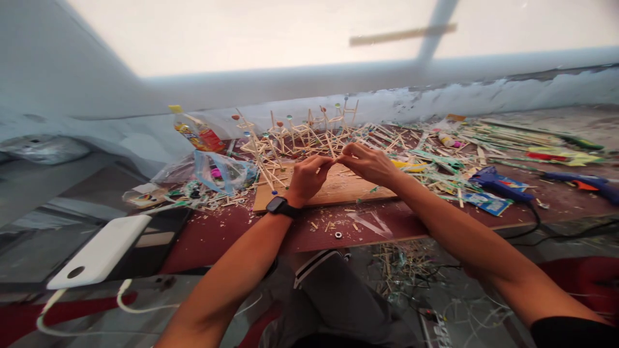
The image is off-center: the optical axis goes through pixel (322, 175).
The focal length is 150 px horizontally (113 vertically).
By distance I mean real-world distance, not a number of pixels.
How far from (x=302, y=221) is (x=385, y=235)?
0.174 meters

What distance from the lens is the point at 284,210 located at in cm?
28.1

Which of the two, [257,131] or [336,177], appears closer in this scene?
[336,177]

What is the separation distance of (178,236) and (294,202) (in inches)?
10.93

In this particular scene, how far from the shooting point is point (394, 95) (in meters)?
0.647

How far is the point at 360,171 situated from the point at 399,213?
6.37 inches

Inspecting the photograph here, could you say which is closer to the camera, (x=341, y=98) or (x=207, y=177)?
(x=207, y=177)

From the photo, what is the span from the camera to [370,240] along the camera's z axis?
29.4 centimetres

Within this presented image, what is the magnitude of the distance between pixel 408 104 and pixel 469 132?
291mm

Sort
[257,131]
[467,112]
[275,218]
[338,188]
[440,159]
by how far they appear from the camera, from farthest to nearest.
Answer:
1. [467,112]
2. [257,131]
3. [440,159]
4. [338,188]
5. [275,218]

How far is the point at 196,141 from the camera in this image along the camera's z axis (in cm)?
56.1

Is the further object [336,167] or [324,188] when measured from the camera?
[336,167]

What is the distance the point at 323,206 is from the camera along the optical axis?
1.182 feet

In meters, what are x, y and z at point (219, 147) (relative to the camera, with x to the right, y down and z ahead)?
(-0.399, -0.143, 0.591)

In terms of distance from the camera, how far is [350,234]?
0.995 feet

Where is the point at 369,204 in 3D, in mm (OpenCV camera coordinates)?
(113, 91, 362)

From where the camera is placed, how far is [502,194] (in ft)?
1.189

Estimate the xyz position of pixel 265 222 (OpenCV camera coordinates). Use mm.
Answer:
(-100, 109, 267)

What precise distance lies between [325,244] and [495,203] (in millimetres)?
405

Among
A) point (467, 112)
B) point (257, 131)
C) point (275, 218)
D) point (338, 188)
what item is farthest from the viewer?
point (467, 112)

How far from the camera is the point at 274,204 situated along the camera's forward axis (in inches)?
11.61

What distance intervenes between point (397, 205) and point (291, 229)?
0.814 feet

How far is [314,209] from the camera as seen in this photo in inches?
14.00
